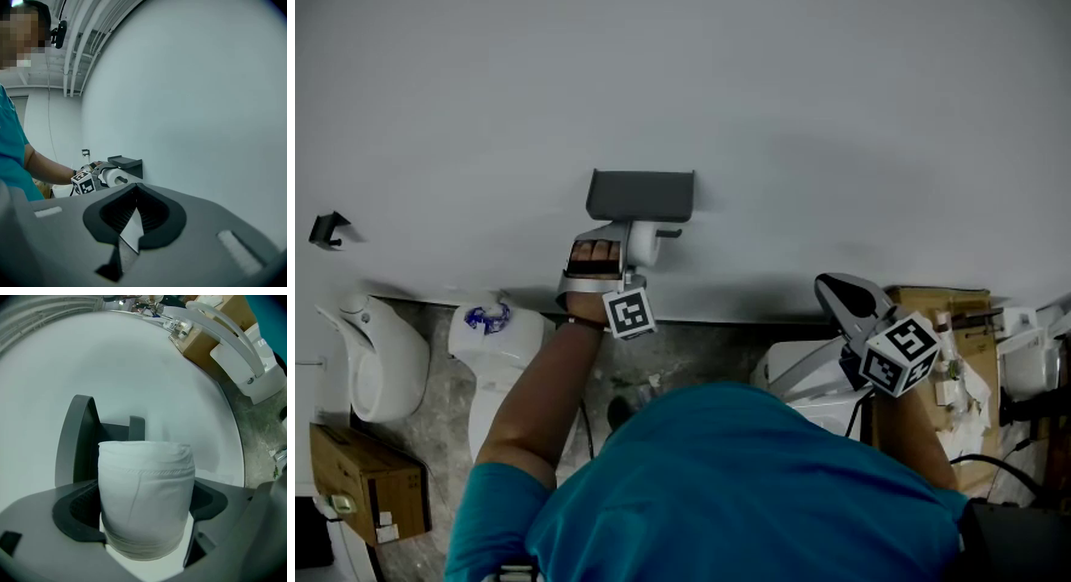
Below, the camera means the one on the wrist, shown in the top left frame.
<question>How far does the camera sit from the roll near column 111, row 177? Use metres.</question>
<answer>0.338 metres</answer>
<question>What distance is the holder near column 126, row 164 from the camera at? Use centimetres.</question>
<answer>31.6 centimetres</answer>
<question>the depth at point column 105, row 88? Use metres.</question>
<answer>0.639 metres</answer>
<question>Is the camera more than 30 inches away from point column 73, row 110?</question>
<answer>yes</answer>
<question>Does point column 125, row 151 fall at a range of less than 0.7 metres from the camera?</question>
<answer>yes</answer>
